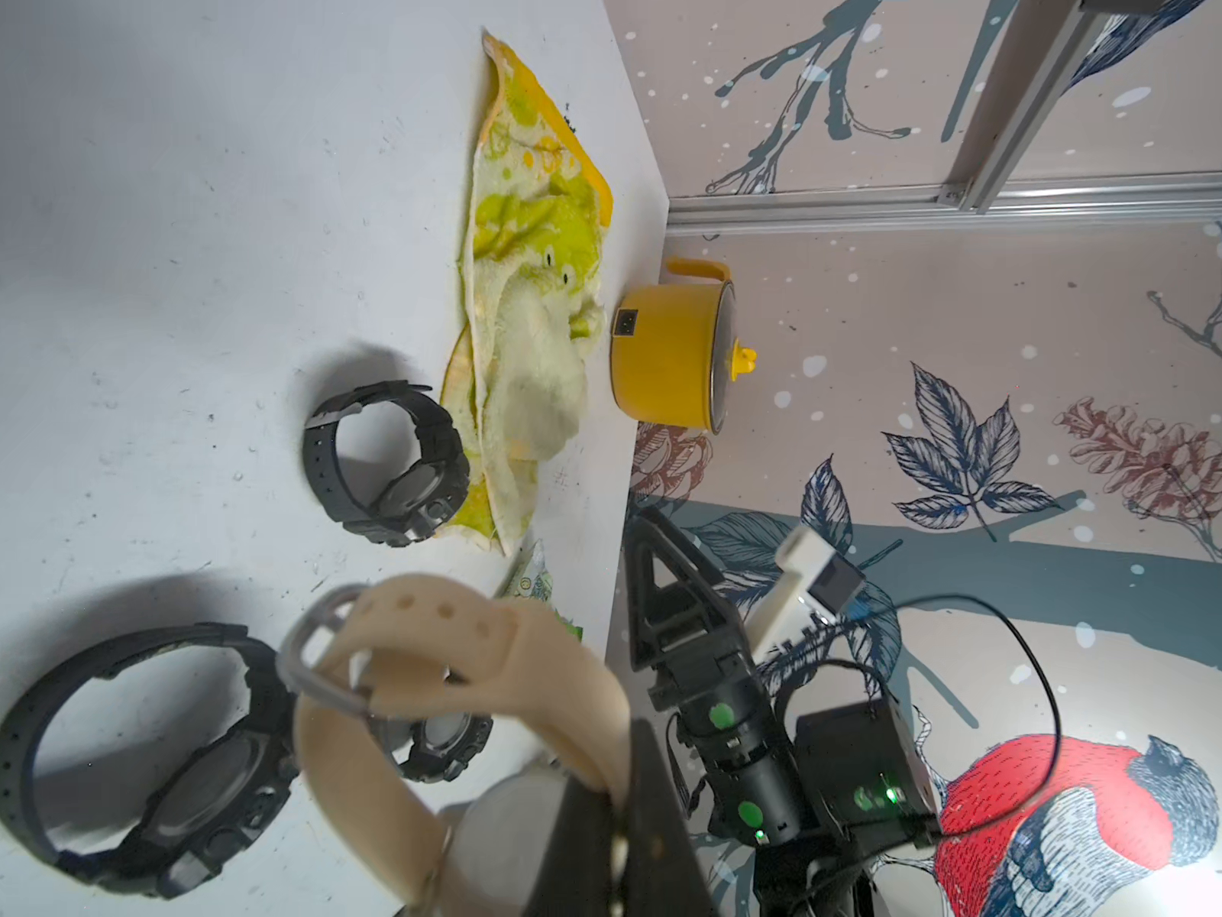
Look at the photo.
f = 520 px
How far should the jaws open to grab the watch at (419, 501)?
7.4 cm

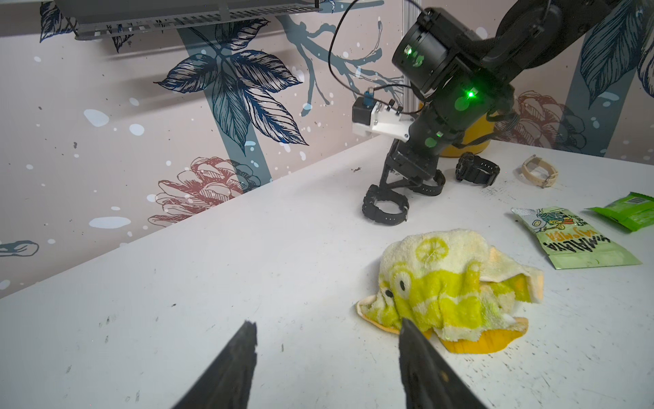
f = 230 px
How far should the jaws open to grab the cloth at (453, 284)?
10.1 cm

